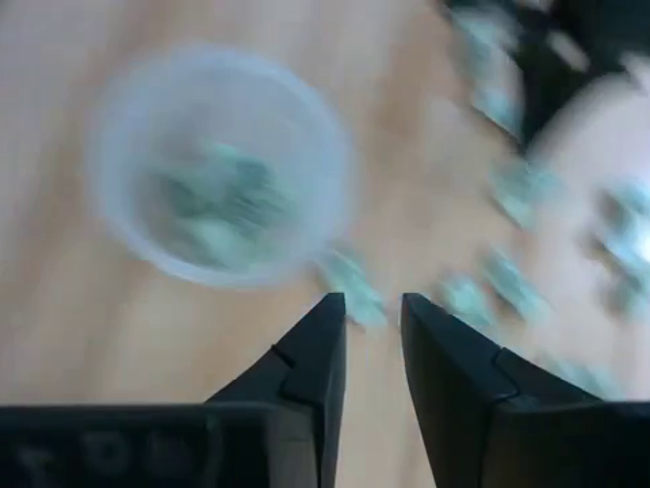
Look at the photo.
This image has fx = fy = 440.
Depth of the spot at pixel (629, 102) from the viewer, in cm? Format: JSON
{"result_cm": 40.2}
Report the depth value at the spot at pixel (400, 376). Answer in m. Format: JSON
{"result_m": 0.277}
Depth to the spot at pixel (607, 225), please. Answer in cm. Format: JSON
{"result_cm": 35.8}
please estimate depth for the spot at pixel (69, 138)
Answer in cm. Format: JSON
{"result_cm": 24.8}
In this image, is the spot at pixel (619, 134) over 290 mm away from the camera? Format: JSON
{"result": true}
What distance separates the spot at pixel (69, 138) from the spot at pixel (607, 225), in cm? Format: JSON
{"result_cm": 39.5}
